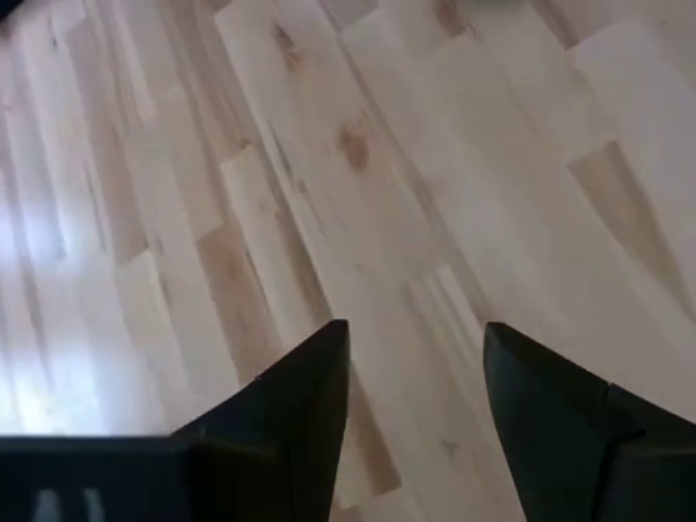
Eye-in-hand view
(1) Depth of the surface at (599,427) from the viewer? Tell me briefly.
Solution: Maybe 6.0 cm.
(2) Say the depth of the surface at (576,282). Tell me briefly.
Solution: Close to 27.0 cm.
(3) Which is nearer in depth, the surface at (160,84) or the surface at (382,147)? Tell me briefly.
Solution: The surface at (382,147).
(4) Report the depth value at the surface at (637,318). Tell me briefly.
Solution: About 25.3 cm.
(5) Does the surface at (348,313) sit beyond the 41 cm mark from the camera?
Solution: No
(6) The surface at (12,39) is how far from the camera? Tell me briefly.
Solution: Maybe 56.0 cm.
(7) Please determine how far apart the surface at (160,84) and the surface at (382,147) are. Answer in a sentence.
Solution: My estimate is 24.0 cm.
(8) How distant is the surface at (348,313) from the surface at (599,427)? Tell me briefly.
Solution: 26.7 cm or so.
